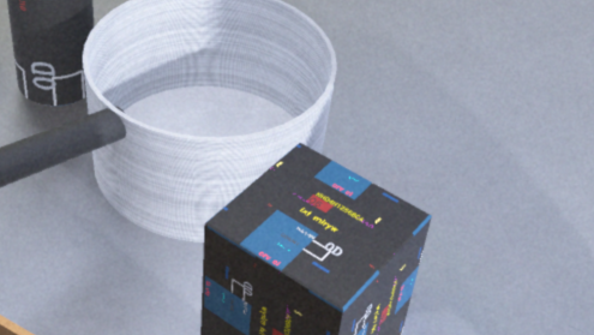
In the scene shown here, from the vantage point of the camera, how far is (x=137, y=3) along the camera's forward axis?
0.716m

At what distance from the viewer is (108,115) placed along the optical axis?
62.1cm

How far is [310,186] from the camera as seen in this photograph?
446mm

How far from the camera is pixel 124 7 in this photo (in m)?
0.708

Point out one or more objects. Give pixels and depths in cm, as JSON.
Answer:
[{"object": "pot", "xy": [169, 85], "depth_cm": 78.5}, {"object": "jar", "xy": [49, 15], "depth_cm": 70.3}]

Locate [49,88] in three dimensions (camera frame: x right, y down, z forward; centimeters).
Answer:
(-18.5, -5.9, 74.8)

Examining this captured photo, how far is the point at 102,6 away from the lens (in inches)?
34.17

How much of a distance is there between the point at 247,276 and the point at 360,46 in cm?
46.2

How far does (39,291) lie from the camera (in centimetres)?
63.8

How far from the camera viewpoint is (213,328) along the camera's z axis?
46.7cm

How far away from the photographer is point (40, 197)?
2.288ft

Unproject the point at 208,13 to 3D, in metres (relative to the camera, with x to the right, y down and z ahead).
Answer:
(-0.066, -0.115, 0.749)
